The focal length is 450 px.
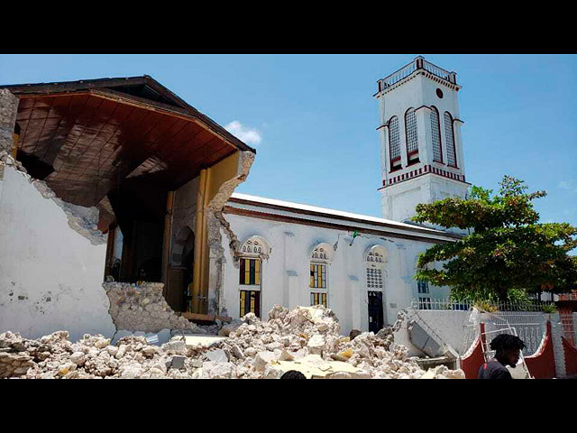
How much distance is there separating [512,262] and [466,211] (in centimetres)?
263

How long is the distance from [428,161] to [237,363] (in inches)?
1030

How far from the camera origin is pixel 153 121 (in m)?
13.2

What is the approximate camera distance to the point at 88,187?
1831 centimetres

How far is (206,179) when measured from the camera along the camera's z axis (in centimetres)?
1611

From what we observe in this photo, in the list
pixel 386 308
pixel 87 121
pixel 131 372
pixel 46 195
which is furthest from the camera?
pixel 386 308

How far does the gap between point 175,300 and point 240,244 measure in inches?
130

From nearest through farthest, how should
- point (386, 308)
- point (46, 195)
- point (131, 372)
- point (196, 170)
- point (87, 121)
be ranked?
point (131, 372), point (46, 195), point (87, 121), point (196, 170), point (386, 308)

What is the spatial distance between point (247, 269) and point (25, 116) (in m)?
9.63

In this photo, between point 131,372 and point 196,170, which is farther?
point 196,170

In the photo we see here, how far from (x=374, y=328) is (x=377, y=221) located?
5.59 metres

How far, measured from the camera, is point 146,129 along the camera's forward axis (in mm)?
13633

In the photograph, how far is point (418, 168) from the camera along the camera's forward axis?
32.8 metres

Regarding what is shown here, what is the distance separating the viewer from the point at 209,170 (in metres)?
16.2

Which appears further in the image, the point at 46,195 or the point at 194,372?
the point at 46,195

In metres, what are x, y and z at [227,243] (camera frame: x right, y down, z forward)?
(-2.24, 0.98, 16.59)

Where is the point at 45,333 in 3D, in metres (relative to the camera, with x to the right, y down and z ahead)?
(-5.53, 2.66, 10.24)

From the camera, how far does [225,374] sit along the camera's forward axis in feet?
27.4

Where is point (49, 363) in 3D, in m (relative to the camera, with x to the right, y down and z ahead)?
(-4.44, 2.72, 8.35)

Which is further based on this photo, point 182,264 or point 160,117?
point 182,264

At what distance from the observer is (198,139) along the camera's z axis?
47.2 feet

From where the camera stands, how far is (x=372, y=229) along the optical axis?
2297 cm

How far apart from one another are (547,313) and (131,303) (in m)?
13.2
